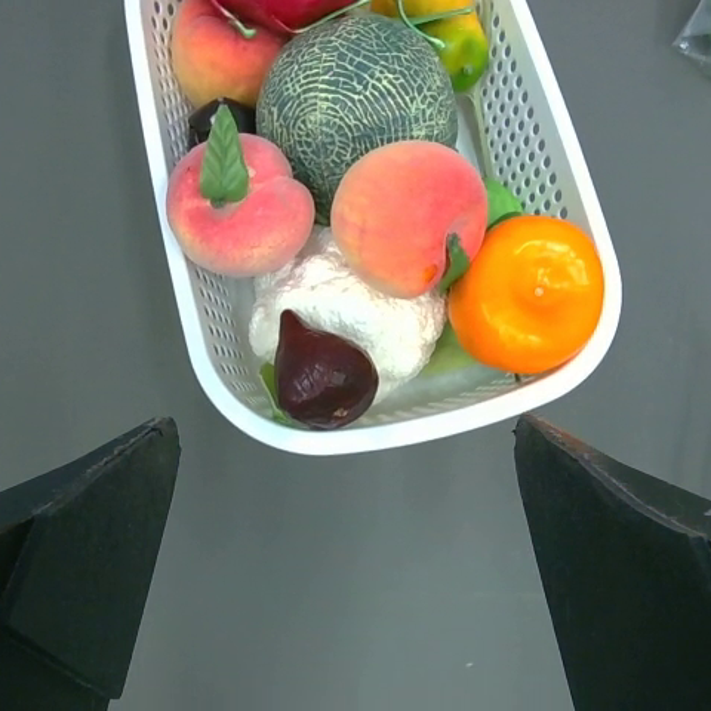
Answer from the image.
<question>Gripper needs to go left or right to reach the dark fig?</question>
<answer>left</answer>
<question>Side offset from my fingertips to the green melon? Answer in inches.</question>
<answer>right by 0.2</answer>
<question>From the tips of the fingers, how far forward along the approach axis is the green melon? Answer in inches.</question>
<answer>8.5</answer>
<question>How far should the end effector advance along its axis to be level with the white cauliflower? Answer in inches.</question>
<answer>5.5</answer>
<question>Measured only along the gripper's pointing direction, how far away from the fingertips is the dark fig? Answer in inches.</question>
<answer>3.8</answer>
